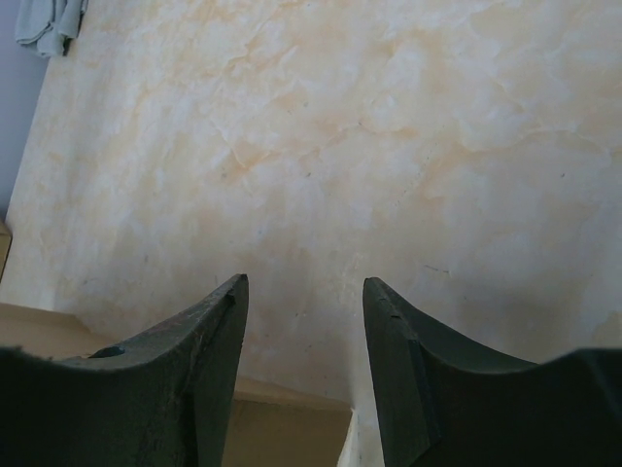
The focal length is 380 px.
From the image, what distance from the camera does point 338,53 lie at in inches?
9.87

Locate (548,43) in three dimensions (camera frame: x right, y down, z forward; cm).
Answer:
(11.0, -8.9, 17.4)

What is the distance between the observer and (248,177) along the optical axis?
0.941 ft

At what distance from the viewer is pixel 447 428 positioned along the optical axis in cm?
6.3

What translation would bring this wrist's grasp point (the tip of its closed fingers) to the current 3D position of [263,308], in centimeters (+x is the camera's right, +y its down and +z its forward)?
(-2.8, 2.9, 11.0)

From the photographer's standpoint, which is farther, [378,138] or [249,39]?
[249,39]

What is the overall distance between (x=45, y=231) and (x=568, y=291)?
2.011 ft

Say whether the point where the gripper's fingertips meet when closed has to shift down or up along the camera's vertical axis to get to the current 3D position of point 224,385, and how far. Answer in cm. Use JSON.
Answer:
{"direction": "down", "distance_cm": 2.3}

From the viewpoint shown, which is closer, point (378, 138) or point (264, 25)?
point (378, 138)

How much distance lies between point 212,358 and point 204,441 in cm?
1.9

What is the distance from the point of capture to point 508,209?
0.17 metres

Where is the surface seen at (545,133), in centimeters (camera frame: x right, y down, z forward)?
(10.6, -4.6, 17.0)

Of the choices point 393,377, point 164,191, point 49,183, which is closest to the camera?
point 393,377

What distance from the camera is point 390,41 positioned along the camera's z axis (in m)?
0.23

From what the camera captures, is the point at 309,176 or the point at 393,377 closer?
the point at 393,377

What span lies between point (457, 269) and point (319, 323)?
88 millimetres

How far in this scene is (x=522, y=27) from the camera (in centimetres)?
18.2

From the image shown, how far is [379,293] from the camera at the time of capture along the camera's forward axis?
12.4 centimetres

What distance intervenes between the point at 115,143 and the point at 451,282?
1.332 feet

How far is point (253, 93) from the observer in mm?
297

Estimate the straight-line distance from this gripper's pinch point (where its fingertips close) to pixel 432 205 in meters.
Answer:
0.09

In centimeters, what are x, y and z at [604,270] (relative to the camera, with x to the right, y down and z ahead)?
(11.7, 1.4, 15.0)

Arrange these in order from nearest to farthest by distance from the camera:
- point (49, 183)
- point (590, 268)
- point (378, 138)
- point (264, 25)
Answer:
point (590, 268) → point (378, 138) → point (264, 25) → point (49, 183)

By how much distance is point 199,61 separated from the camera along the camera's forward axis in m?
0.35

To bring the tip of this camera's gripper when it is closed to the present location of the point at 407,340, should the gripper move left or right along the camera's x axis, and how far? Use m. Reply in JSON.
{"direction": "right", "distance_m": 0.026}

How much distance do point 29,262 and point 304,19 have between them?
1.746 ft

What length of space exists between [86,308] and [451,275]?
40.3cm
